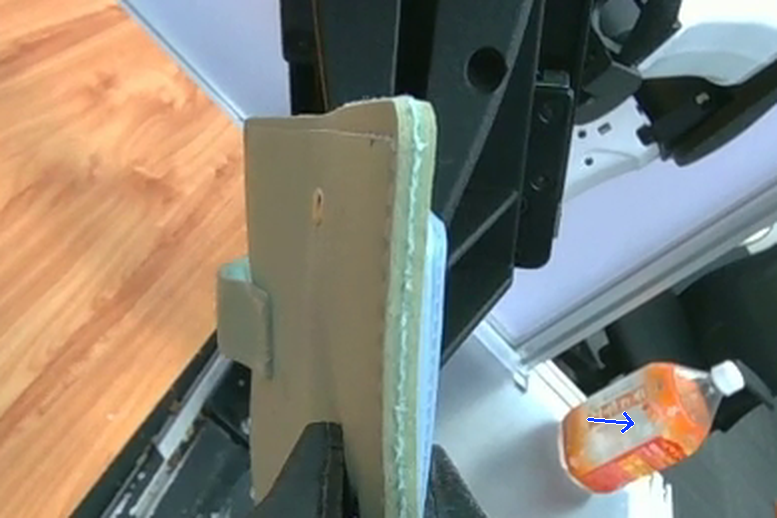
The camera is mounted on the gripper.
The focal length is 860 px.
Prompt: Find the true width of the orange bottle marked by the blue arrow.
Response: roughly 10.2 centimeters

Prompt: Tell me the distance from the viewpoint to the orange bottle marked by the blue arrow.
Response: roughly 89.7 centimeters

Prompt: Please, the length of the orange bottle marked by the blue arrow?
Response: roughly 21.0 centimeters

